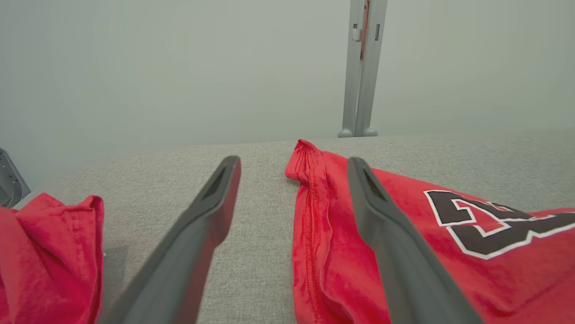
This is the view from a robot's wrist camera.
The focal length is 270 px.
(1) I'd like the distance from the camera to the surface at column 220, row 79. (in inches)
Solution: Approx. 24.9 inches
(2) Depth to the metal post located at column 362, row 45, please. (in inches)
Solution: Approx. 23.9 inches
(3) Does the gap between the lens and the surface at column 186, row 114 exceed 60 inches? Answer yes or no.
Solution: No
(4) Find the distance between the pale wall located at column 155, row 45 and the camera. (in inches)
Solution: Approx. 23.0 inches
